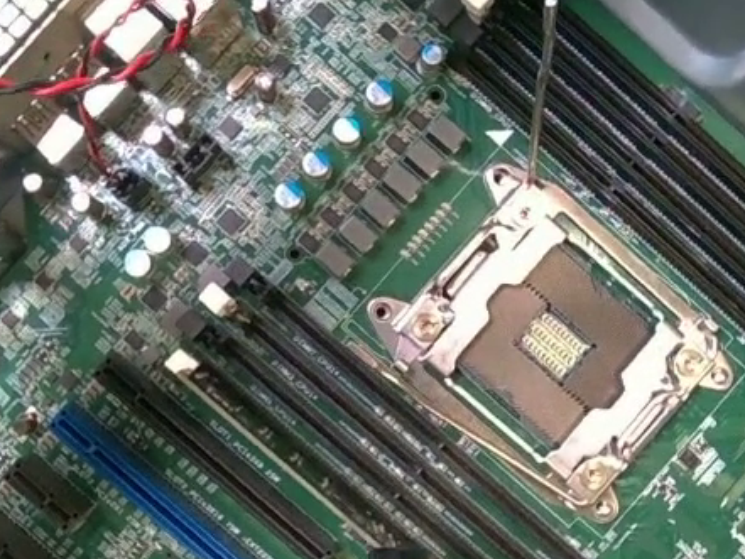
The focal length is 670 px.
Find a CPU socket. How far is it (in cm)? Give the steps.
Position in the image: (558, 336)
Opposite edges: (452, 261), (652, 435)
Size in the image = √((652 − 452)² + (435 − 261)²) = 265 px
True size ≈ 8.3 cm
Distance from the camera = focal length × true size ÷ size in the image = 670 × 8.3 ÷ 265 = 21.0 cm
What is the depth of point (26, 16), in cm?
16.3
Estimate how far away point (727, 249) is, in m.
0.208
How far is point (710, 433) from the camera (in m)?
0.212
